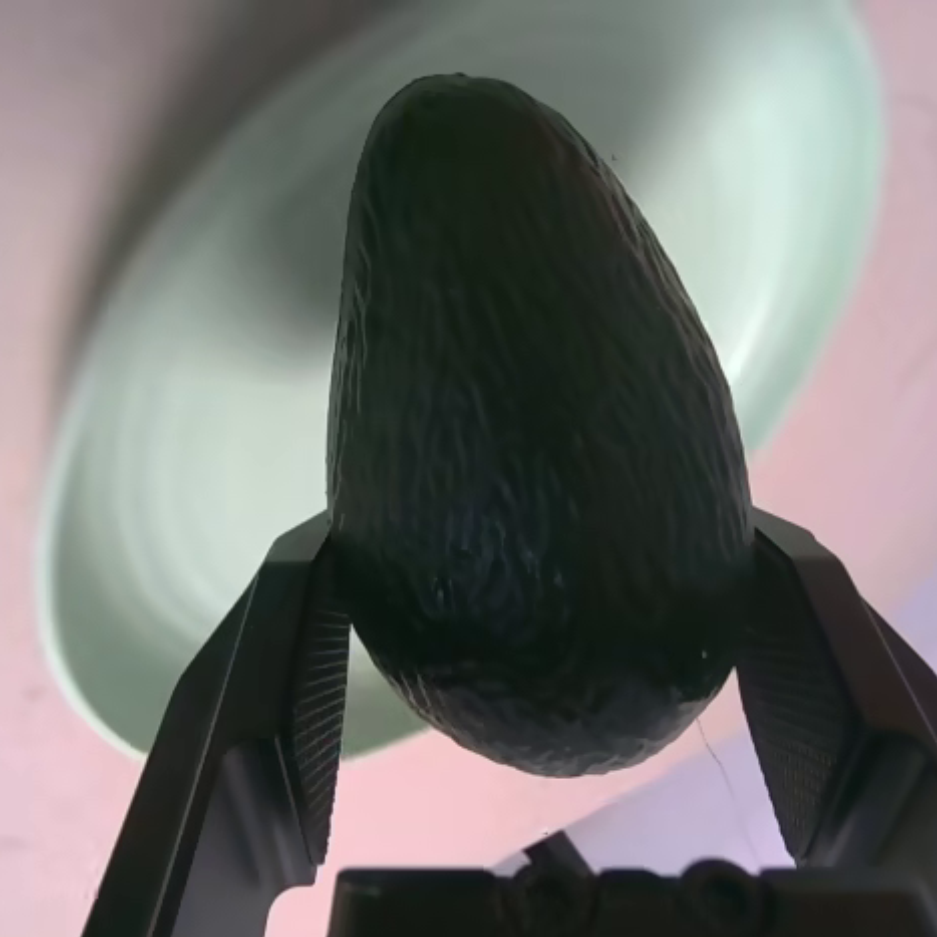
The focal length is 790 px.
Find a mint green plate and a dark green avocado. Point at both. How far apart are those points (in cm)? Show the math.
Mint green plate: pixel (735, 111), depth ≈ 15.3 cm
Dark green avocado: pixel (538, 500), depth ≈ 8.9 cm
Difference in the image plane ≈ 8.6 cm
Depth difference = 15.3 − 8.9 = 6.4 cm
Total distance = √(difference in the image plane² + depth difference²) = √(8.6² + 6.4²) = 10.7 cm
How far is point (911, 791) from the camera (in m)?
0.078
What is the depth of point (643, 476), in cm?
9.0
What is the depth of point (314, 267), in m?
0.134
